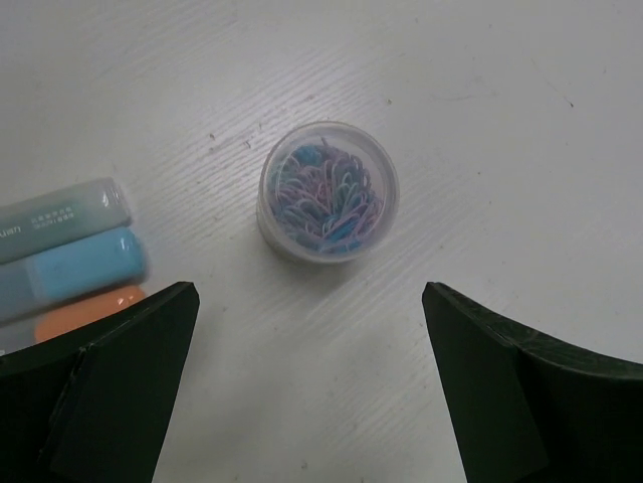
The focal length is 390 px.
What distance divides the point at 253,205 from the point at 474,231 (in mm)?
128

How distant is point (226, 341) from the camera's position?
0.653 ft

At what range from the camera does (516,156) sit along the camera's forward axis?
239 mm

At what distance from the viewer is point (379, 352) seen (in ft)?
0.700

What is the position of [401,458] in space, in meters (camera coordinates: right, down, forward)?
(0.042, 0.114, 0.211)

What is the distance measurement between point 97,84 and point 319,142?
12.1 centimetres

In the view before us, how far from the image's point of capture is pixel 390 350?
0.704ft

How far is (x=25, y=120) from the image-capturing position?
18.9cm

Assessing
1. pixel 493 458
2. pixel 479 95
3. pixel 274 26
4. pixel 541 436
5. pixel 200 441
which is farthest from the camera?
pixel 479 95

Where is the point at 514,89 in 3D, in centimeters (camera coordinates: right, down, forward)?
(11.9, -9.8, 24.3)

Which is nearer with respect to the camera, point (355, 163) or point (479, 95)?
point (355, 163)

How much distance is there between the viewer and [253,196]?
0.207 m

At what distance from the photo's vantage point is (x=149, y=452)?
11.1 cm

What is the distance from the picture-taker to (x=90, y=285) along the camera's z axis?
0.174 metres

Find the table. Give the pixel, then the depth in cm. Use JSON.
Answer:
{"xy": [502, 101], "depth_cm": 24.0}

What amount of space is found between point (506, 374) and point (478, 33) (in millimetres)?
230

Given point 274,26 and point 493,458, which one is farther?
point 274,26

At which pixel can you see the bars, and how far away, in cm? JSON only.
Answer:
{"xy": [70, 252], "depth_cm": 17.3}

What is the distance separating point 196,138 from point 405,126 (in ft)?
0.382
